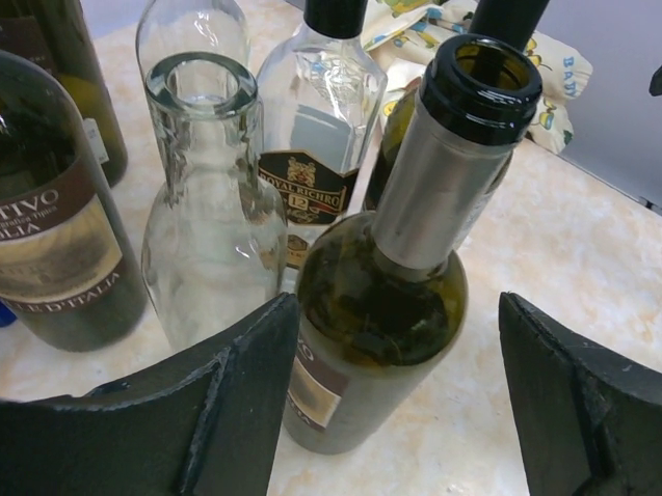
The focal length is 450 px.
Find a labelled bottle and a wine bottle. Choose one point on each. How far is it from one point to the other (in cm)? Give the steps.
Labelled bottle: pixel (320, 76), depth ≈ 22.4 cm
Wine bottle: pixel (30, 26), depth ≈ 26.5 cm
Difference in the image plane ≈ 18.6 cm
Depth difference = 26.5 - 22.4 = 4.1 cm
Distance = sqrt(difference in the image plane^2 + depth difference^2) = sqrt(18.6^2 + 4.1^2) = 19.0 cm
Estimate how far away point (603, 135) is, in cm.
61.5
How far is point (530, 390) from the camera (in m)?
0.115
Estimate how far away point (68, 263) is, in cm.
23.1
